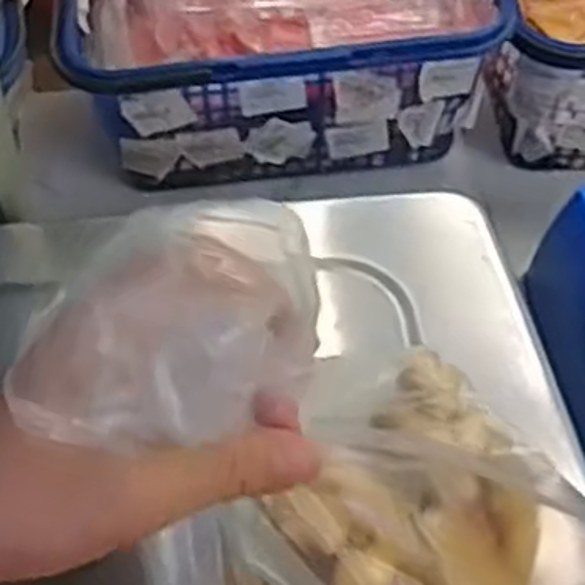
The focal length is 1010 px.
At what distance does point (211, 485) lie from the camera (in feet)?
0.99

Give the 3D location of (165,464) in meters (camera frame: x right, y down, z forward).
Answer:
(-0.035, 0.046, 0.285)

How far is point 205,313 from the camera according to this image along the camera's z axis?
293 mm

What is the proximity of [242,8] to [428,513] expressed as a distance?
1.141 feet

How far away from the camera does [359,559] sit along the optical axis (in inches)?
14.74

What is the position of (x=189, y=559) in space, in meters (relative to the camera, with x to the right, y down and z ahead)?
(-0.032, 0.079, 0.318)

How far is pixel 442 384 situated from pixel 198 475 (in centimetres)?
15.9

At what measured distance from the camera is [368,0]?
0.61m

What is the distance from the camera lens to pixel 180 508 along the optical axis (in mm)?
298

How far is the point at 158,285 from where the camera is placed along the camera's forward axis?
287 millimetres

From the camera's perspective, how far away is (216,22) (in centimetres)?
62.2

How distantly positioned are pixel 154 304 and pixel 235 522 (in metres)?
0.09

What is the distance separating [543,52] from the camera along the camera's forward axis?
0.60m

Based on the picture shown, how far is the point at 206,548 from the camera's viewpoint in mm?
319

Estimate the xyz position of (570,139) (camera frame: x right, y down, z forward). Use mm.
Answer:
(180, -101, 672)

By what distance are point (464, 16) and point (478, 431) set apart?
0.31 metres
